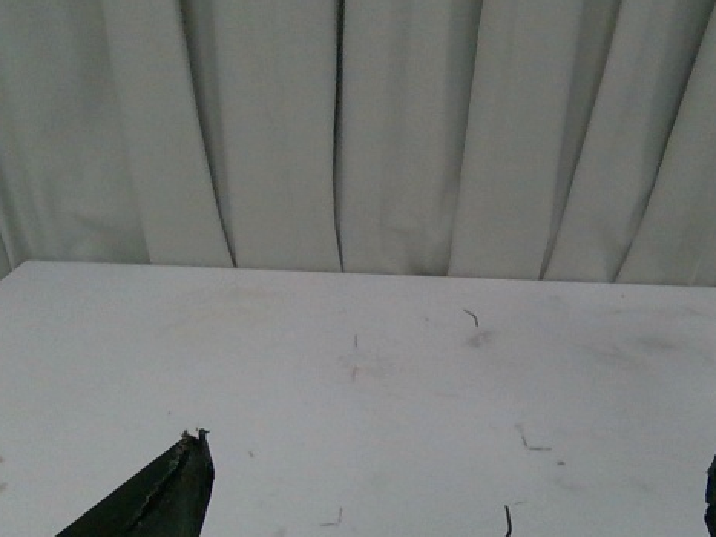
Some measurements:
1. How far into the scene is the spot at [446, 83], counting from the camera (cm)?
Looks like 57.5 centimetres.
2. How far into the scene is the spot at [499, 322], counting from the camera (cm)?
Looks like 61.4 centimetres.
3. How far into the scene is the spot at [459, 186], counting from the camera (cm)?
Looks like 63.1 centimetres.
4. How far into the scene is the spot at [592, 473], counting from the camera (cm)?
Looks like 43.1 centimetres.
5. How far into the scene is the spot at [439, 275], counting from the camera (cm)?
Looks like 70.0 centimetres.
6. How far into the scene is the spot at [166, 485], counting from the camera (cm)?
Looks like 8.4 centimetres.
